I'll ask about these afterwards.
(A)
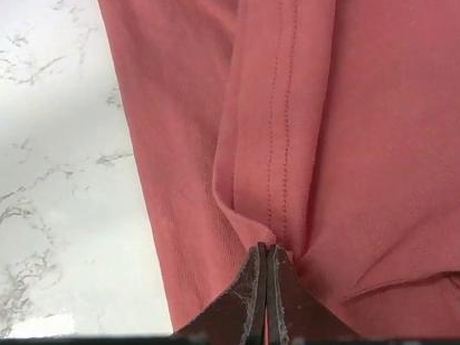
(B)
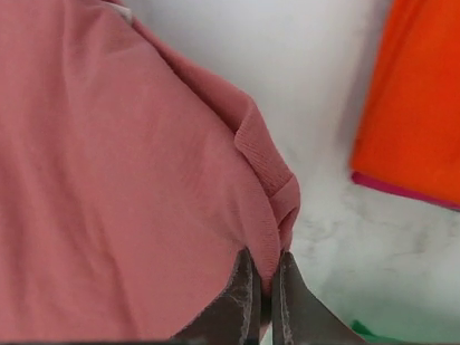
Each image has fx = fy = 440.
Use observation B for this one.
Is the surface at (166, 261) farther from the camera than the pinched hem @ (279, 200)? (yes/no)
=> Yes
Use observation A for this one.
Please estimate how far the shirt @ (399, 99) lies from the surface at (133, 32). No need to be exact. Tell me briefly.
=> Somewhere around 13 cm.
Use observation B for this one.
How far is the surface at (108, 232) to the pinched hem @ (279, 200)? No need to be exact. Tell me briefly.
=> Somewhere around 10 cm.
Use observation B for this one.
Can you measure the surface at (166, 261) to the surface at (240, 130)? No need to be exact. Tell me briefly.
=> ~7 cm
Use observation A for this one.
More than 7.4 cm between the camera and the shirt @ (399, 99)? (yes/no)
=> Yes
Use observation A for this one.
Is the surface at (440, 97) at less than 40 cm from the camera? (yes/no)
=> Yes
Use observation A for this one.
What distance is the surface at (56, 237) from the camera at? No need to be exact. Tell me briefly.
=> Estimated at 22 cm.
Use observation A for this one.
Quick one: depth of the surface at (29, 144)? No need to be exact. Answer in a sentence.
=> That's 24 cm.
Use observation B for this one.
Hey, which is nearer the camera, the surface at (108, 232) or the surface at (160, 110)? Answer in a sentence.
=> I'd say the surface at (160, 110).
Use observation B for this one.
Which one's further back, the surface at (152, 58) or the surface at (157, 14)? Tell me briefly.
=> The surface at (157, 14), I'd say.
